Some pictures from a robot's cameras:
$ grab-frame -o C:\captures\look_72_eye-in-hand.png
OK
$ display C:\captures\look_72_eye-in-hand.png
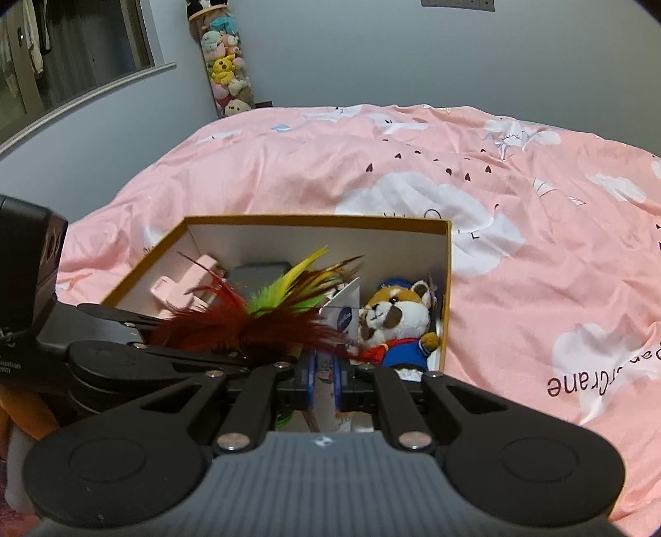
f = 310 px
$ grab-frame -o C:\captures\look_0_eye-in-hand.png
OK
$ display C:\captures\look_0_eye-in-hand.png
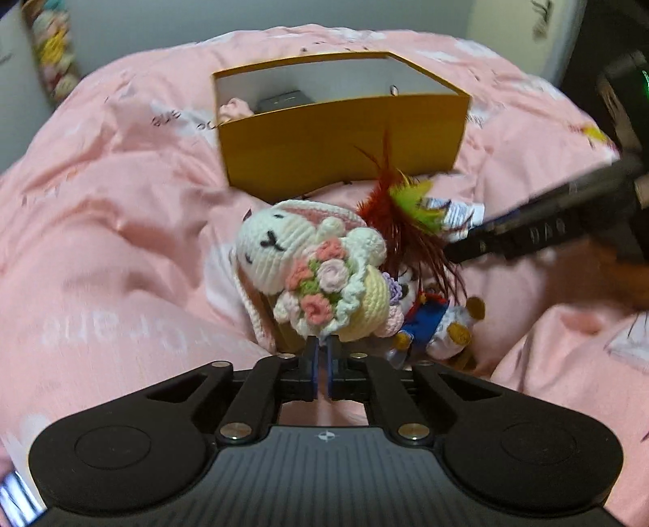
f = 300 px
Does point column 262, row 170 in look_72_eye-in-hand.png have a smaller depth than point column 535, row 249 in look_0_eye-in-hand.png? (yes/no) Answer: No
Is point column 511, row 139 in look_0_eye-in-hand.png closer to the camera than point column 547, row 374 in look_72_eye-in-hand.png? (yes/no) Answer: No
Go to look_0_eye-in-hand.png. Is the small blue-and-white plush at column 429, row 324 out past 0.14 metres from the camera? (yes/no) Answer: Yes
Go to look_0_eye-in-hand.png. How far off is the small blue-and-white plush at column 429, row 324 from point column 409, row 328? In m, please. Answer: 0.017 metres
